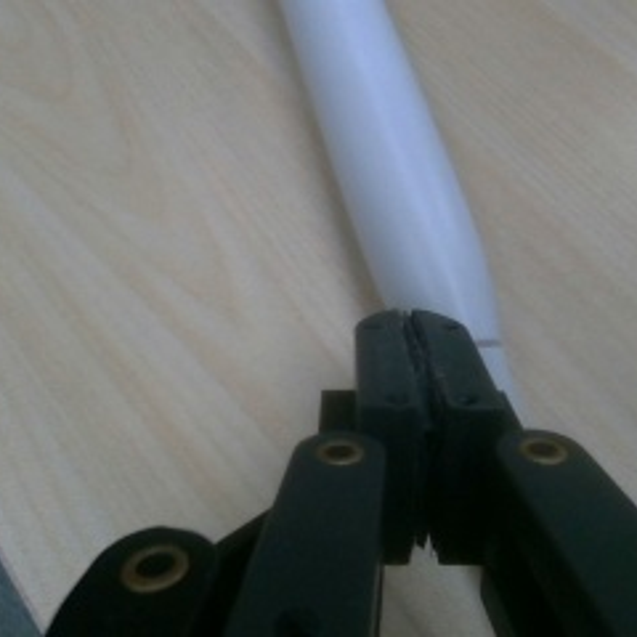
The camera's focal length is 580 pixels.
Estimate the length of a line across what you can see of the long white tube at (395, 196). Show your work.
True span: about 2.5 cm
Opposite edges: (351, 212), (454, 176)
Span in the image = sqrt((454 - 351)^2 + (212 - 176)^2) = 109 px
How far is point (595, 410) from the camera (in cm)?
12.7
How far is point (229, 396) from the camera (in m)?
0.124
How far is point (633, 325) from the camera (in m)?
0.135
